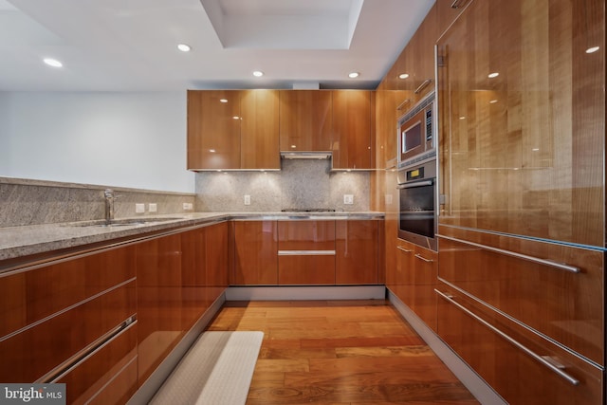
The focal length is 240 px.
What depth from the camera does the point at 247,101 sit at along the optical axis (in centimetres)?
277

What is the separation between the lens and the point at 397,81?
7.01 feet

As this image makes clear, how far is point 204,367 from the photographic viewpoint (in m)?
1.51

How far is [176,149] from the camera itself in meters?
3.23

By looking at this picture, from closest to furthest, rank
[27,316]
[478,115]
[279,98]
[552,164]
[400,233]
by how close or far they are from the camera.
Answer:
[27,316] < [552,164] < [478,115] < [400,233] < [279,98]

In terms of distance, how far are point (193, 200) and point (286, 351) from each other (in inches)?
85.7

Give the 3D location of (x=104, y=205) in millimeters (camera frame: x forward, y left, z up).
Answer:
(1612, 1338, -19)

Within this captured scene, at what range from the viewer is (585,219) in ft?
2.42

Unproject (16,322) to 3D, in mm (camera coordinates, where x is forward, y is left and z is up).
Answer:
(595, 713, -299)

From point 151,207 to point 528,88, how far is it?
2606mm

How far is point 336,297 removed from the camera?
2562mm

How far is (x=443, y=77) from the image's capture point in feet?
4.75

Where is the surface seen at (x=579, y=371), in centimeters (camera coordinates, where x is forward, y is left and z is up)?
(76, -88, -54)

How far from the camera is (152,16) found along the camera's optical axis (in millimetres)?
1797

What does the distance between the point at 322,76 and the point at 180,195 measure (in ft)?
6.92

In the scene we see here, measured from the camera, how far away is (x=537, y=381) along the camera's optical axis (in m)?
0.90

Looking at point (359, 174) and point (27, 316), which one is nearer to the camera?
point (27, 316)

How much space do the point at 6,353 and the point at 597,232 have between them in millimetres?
1617

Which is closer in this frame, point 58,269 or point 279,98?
point 58,269

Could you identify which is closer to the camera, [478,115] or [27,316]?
[27,316]

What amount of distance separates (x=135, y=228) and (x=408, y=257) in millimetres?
1901

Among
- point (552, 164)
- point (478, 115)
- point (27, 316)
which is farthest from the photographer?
point (478, 115)

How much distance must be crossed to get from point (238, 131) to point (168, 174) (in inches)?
48.5
